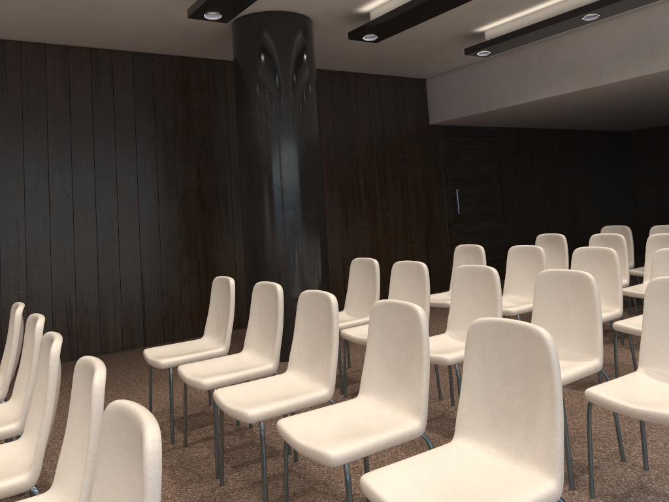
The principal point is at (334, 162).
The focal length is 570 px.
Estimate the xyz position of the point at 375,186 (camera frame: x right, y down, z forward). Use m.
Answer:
(0.57, 0.33, 7.90)

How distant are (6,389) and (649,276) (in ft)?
16.1

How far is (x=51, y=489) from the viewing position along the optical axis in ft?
5.94

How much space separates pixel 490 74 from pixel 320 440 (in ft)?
20.6

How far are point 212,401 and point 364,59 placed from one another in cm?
457

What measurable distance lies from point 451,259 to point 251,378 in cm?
589

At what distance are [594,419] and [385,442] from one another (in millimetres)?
1848

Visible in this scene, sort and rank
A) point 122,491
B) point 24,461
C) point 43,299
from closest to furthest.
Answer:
point 122,491
point 24,461
point 43,299

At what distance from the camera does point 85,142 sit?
5867 mm

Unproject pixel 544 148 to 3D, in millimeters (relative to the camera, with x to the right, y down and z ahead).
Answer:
(3691, -243, 10061)

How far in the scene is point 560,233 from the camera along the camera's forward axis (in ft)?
33.0

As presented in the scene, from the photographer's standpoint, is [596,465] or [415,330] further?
[596,465]

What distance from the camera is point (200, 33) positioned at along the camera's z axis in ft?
18.9

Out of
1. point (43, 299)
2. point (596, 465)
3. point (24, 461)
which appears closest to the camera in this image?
point (24, 461)

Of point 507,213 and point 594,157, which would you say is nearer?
point 507,213

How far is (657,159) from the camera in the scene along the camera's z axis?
11124 mm

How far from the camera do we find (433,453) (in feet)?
6.29

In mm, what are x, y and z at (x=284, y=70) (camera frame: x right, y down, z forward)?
(-457, -838, 5238)

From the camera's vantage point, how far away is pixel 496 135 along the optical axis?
30.8 ft

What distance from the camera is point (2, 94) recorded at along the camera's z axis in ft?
18.0

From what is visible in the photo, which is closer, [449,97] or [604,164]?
[449,97]

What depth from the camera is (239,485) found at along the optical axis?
9.15 feet

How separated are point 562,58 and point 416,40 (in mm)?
1751
